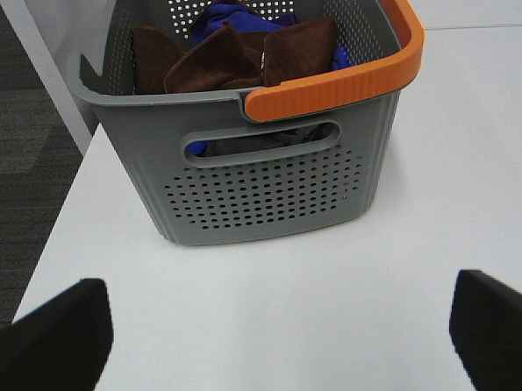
gripper advance to level with the dark brown plush towel at (232, 57):
0.40 metres
gripper centering move for the dark brown plush towel at (232, 57):
Left by 0.05 metres, up by 0.04 metres
